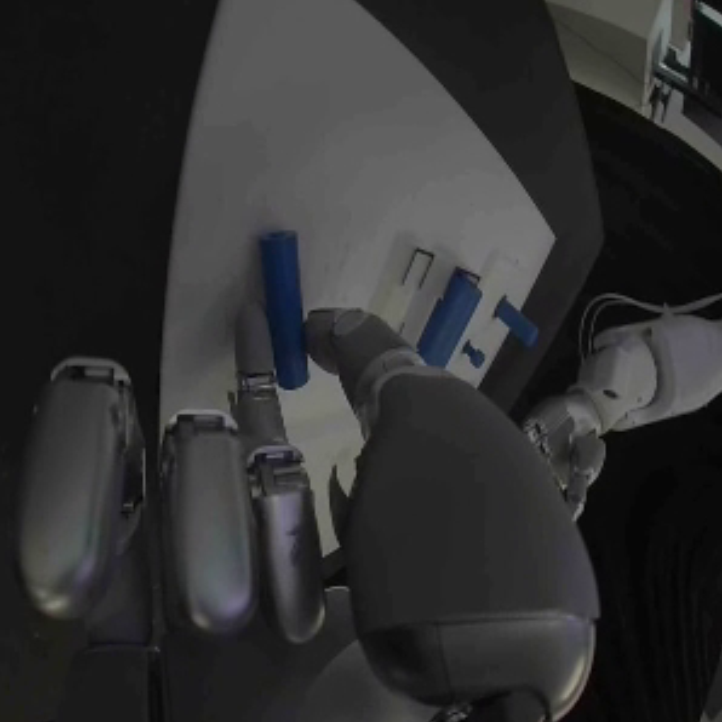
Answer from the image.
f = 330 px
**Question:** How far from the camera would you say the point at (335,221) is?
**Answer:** Roughly 6 in.

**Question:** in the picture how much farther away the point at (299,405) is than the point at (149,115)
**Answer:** Estimated 4 in.

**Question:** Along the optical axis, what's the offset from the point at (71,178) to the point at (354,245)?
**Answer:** Around 4 in deeper.

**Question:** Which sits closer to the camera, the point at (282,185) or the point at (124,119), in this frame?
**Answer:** The point at (124,119) is nearer.

